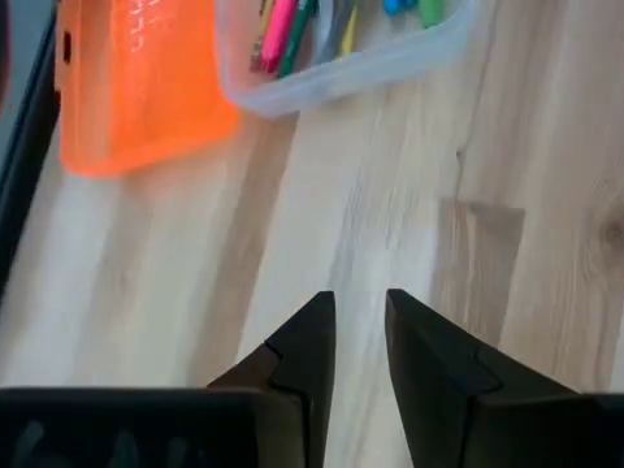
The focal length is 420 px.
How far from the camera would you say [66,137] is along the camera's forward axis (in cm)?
29.3

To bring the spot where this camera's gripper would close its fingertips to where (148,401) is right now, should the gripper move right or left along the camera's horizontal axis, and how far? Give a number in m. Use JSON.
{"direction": "left", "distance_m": 0.027}

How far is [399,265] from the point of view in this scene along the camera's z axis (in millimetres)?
212

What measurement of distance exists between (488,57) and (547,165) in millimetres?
65

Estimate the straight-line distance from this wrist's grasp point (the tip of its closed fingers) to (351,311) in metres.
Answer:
0.111

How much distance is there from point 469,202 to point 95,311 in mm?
254

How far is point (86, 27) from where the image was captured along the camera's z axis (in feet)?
1.070

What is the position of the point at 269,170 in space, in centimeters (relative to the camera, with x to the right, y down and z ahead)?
(-2.5, -3.8, 25.4)

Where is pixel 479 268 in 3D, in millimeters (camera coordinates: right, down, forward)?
(79, 16, 196)

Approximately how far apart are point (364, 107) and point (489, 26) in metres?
0.075

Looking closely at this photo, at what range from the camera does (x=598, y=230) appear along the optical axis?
7.00 inches

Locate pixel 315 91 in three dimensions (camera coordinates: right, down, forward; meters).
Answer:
(0.002, -0.076, 0.225)

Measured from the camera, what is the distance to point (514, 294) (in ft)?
0.614

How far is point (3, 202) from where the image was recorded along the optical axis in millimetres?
335

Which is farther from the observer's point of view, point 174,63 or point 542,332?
point 174,63

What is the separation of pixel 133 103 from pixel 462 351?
0.306 m

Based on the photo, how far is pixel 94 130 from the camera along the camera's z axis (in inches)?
11.83

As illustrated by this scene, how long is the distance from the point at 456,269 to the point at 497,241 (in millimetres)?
23

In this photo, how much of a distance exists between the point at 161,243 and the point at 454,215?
18.5 centimetres

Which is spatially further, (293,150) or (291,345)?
(293,150)

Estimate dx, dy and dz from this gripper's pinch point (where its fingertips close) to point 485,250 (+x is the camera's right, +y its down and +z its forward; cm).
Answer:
(6.9, -1.2, 8.7)

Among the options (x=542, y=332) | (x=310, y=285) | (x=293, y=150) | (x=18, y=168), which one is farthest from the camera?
(x=18, y=168)

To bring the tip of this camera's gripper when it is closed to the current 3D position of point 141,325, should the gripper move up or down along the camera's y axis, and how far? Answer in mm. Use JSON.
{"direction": "down", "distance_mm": 39}

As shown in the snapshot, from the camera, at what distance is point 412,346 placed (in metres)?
0.080

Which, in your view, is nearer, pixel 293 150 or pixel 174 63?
pixel 293 150

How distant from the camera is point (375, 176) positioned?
226 mm

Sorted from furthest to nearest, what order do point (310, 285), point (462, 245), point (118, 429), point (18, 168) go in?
point (18, 168) → point (310, 285) → point (462, 245) → point (118, 429)
